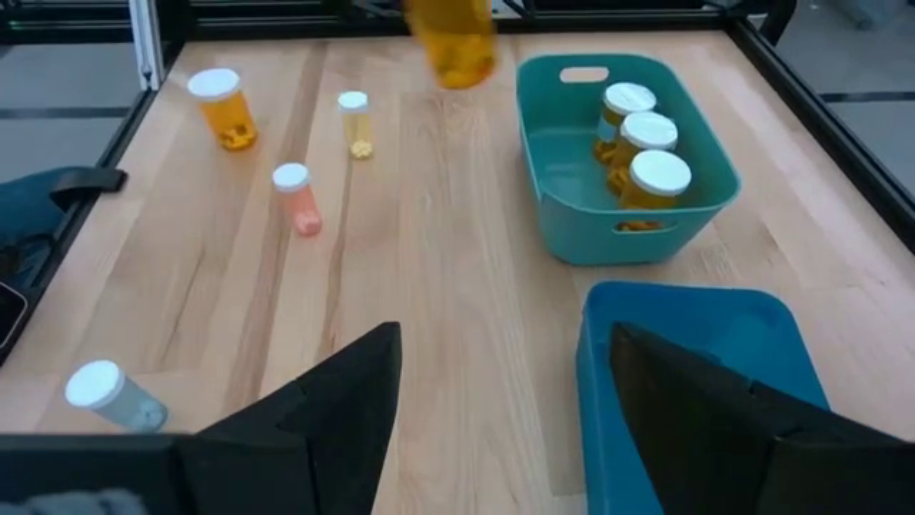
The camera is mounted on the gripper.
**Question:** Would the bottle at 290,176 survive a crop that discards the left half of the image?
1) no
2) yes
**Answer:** 1

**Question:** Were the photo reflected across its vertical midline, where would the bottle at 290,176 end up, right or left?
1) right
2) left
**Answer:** 1

